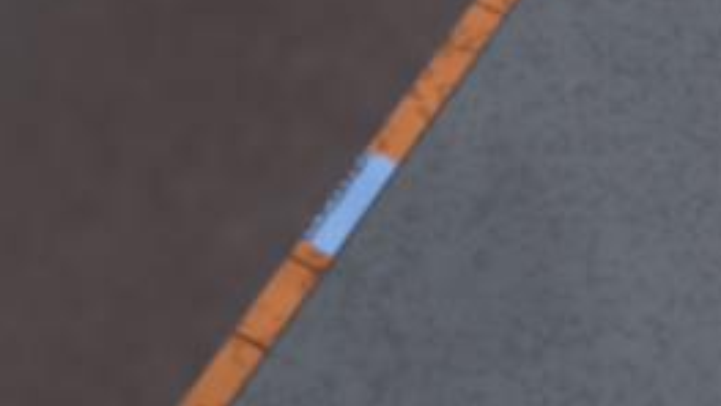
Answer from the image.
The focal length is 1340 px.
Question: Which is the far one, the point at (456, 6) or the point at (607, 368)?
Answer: point at (456, 6)

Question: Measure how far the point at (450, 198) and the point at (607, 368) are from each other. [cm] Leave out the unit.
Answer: 5.1

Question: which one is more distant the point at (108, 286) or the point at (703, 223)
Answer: point at (108, 286)

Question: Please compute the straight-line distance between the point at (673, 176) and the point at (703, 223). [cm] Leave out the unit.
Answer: 1.3

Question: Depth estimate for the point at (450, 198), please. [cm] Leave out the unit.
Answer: 28.8

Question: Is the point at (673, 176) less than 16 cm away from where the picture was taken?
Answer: No

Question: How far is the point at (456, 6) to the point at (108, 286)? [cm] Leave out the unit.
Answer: 49.7

